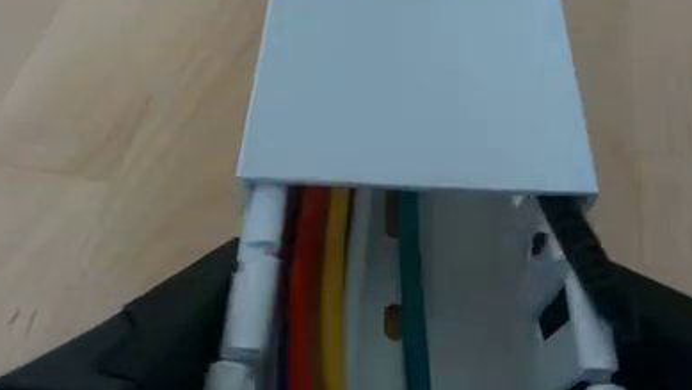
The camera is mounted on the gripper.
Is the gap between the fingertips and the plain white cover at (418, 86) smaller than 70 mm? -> yes
